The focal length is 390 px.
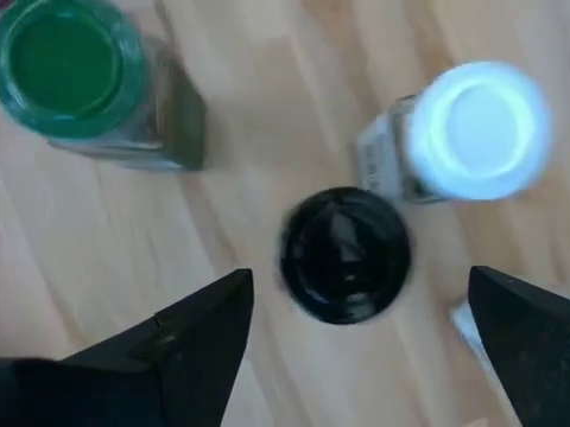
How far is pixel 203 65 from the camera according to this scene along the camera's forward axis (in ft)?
0.728

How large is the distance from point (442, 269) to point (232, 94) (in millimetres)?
161

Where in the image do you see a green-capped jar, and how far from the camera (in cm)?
(64, 65), 11.5 cm

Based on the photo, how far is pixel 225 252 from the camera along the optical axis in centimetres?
22.3

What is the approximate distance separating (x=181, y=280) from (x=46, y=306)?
7.3cm

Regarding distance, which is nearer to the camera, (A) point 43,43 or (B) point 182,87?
(A) point 43,43

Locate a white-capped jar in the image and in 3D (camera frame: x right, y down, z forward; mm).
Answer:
(476, 128), at (62, -27, 118)

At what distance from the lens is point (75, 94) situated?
115 mm

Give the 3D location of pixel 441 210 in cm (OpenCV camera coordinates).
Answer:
(9.4, -0.2, 22.3)

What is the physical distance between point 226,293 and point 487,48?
0.740 ft

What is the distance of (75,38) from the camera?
11.5 cm

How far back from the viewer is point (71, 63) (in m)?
0.115

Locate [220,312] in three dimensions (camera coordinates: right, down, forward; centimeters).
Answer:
(-1.3, 2.1, 8.3)

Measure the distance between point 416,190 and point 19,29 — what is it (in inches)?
5.24

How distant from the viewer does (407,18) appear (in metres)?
0.222

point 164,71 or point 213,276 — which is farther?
point 213,276

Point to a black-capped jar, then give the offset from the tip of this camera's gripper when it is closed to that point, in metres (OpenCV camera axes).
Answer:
[344, 254], offset (-0.002, -0.007, 0.013)

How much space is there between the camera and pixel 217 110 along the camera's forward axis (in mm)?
222

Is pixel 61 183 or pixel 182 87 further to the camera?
pixel 61 183

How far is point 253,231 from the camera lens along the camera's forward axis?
0.223 metres
